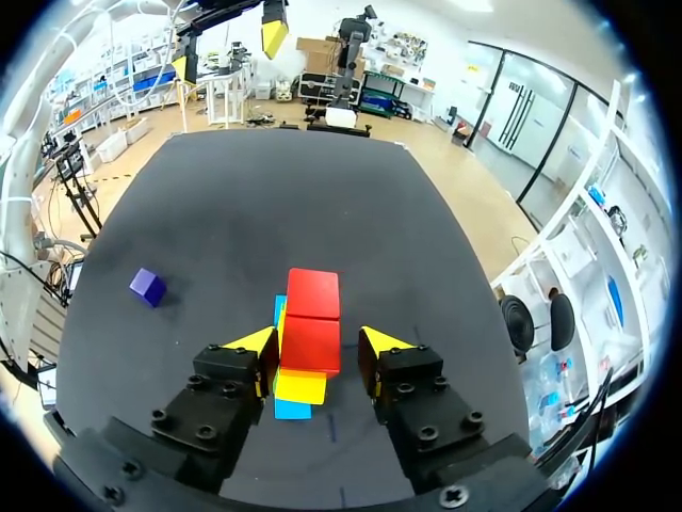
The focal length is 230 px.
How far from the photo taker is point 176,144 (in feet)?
1.433

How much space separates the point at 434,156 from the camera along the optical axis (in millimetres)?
2534

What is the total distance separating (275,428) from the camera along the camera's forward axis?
15.6 centimetres

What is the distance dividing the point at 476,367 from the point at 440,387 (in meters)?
0.237

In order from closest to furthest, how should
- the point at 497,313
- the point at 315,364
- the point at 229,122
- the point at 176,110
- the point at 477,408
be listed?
the point at 315,364, the point at 477,408, the point at 497,313, the point at 229,122, the point at 176,110

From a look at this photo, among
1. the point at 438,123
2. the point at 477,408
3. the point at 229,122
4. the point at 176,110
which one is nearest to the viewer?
the point at 477,408

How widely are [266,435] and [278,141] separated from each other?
21.40 inches

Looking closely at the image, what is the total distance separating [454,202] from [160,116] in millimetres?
4559

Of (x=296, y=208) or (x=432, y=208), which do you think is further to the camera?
(x=432, y=208)

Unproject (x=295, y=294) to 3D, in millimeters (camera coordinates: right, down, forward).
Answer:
(-18, 26, 123)

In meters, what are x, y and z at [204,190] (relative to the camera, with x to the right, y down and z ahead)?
(-0.213, -0.101, 0.340)

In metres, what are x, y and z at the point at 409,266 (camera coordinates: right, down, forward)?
(0.116, 0.025, 0.303)

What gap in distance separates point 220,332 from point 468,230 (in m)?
1.984

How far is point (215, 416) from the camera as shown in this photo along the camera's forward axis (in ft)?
0.150

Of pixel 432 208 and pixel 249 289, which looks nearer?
pixel 249 289

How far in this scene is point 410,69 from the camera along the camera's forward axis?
2.917 metres

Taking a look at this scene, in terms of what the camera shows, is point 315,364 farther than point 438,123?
No

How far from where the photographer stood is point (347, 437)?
6.20 inches

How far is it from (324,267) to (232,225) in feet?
0.471

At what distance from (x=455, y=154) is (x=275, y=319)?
3643 mm

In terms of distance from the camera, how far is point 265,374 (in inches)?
3.21

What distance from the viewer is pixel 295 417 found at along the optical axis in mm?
147

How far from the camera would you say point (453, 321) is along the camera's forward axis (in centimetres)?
25.4
